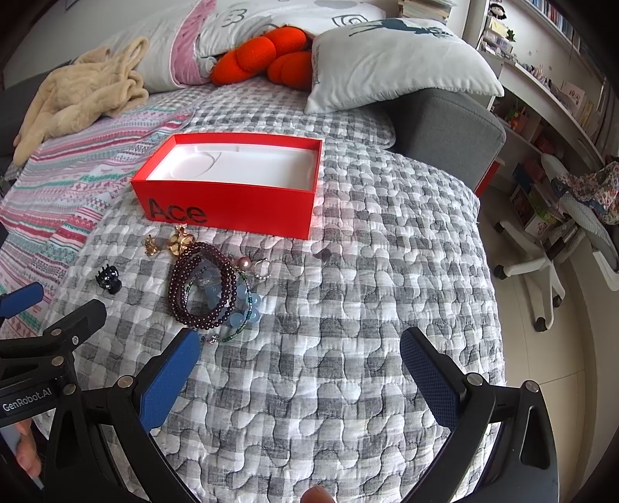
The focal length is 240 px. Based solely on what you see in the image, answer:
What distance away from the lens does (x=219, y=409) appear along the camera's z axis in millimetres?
131

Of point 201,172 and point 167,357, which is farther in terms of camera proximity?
point 201,172

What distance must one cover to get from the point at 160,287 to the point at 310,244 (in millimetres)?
142

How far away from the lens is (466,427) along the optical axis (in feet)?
0.13

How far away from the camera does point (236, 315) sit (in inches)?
6.68

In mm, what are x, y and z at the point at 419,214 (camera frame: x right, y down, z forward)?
(141, -57, 257)

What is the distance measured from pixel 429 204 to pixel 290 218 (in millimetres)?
189

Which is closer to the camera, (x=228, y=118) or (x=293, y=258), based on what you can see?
(x=293, y=258)

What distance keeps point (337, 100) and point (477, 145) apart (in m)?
0.28

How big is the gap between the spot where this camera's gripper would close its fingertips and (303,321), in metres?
0.05

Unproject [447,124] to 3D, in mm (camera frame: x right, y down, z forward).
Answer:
(248, -235, 299)

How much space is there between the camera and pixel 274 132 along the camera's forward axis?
346 mm

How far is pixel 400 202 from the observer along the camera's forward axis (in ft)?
0.87

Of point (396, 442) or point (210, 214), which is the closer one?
point (396, 442)

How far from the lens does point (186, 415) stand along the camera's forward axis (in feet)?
0.41

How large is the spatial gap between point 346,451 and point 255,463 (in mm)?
62

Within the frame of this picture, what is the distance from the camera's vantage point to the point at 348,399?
0.470 ft

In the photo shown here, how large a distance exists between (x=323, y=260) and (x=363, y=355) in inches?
3.47

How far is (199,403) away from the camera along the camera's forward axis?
0.434ft

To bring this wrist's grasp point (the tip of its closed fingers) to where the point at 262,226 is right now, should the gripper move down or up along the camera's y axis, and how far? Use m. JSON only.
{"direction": "up", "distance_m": 0.069}

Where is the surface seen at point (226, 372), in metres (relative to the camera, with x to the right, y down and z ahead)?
(-0.054, 0.078, 0.149)

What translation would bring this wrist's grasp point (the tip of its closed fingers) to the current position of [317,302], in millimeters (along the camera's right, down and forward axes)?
(11, -4, 58)

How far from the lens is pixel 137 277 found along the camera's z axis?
7.14 inches

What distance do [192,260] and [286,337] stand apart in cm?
9.9

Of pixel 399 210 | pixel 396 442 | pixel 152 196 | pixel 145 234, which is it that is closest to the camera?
pixel 396 442

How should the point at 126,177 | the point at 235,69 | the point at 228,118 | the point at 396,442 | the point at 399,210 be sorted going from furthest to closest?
the point at 235,69, the point at 228,118, the point at 126,177, the point at 399,210, the point at 396,442

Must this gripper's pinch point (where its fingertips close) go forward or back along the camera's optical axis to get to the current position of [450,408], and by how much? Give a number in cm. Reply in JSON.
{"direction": "back", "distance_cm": 7.4}
